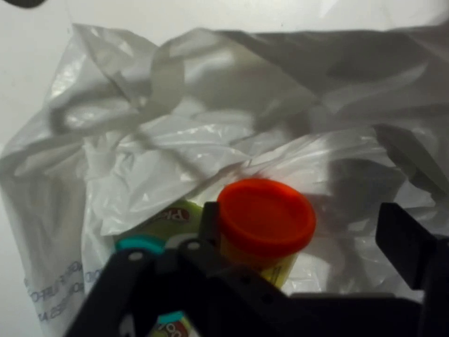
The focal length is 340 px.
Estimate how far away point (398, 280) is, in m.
0.189
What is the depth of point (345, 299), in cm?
9.5
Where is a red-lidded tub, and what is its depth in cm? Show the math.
Pixel: (266, 220)
Edges: (217, 198), (302, 248)
Apparent size = √((302 - 217)² + (248 - 198)²) = 99 px
True size ≈ 4.7 cm
Distance = focal length × true size / apparent size = 340 × 4.7 / 99 = 16.1 cm
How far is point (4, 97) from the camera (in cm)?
21.8
